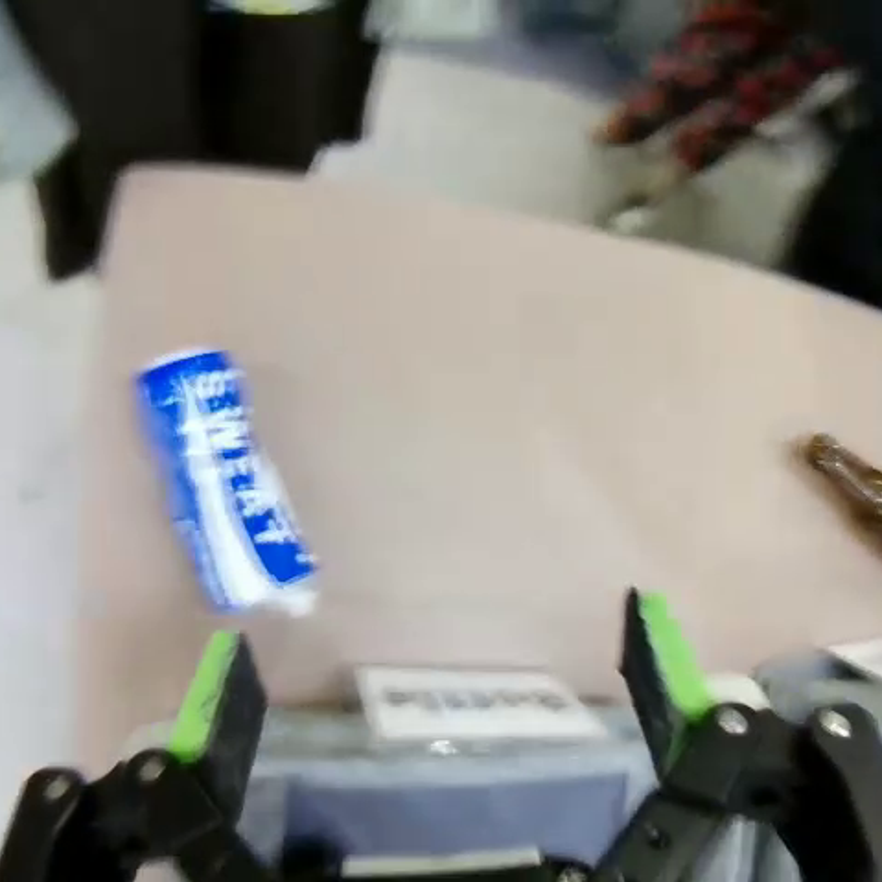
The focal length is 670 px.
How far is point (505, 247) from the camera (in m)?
0.426
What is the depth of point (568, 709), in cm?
32.2
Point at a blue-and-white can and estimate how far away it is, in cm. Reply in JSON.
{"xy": [231, 510], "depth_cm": 30.3}
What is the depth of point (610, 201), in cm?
152.0
